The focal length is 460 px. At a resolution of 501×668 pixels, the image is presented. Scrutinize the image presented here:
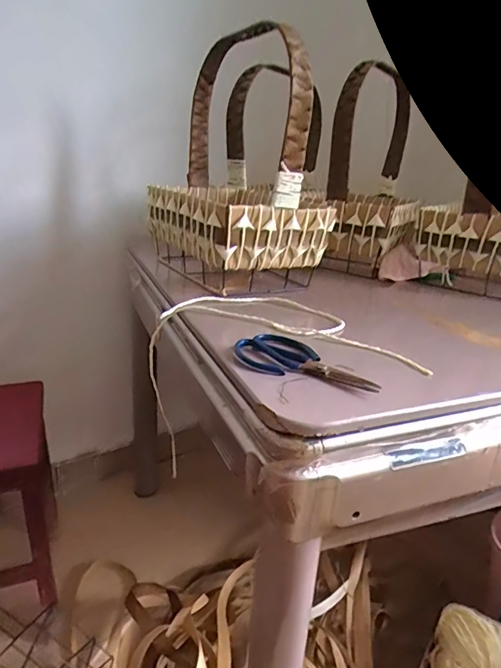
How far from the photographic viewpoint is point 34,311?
1.245m

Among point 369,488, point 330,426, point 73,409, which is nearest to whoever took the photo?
point 330,426

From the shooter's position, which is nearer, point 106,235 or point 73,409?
point 106,235

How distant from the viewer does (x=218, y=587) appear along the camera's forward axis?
109.7 centimetres

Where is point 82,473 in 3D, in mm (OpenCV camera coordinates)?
(-530, 441, 1444)

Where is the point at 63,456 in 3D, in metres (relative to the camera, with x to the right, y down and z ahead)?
(-0.585, 0.381, 1.429)

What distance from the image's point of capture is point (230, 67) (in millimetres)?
969

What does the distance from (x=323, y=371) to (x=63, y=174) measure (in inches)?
33.54

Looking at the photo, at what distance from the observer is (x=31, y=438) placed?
1.166 meters

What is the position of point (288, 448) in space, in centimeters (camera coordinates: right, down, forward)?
(3.5, 10.5, 41.9)

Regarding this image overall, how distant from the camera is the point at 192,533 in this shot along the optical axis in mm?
1395

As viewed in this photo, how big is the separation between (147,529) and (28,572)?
53.4 centimetres

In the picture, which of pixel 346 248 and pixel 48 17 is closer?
pixel 48 17

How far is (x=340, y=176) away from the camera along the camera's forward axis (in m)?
0.918

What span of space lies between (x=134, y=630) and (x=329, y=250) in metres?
0.909

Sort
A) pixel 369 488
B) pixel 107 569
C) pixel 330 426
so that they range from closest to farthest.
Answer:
pixel 330 426
pixel 369 488
pixel 107 569

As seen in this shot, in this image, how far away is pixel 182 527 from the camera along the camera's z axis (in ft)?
4.609

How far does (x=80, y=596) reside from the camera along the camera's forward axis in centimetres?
109.0

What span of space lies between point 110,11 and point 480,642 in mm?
1250

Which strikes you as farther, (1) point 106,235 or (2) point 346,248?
(1) point 106,235

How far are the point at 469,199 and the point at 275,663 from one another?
2.658 ft

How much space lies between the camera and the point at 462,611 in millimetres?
891

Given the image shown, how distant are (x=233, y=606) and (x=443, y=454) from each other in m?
0.798
